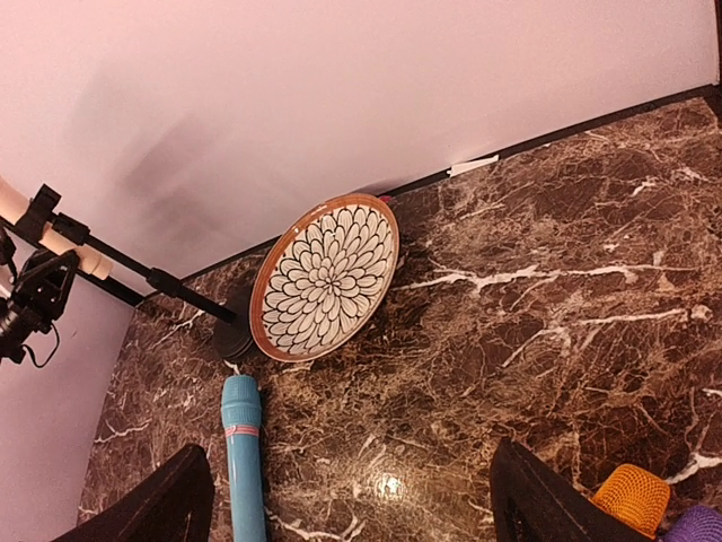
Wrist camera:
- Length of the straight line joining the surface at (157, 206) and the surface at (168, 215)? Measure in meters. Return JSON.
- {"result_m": 0.026}
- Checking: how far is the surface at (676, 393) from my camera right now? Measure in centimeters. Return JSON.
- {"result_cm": 18.2}
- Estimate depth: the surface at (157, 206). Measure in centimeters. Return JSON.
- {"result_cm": 57.4}
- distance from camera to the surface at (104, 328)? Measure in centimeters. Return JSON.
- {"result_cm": 80.8}
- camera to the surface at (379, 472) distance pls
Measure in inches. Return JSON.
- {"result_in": 11.4}
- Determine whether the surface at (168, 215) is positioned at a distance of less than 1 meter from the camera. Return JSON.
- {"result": true}
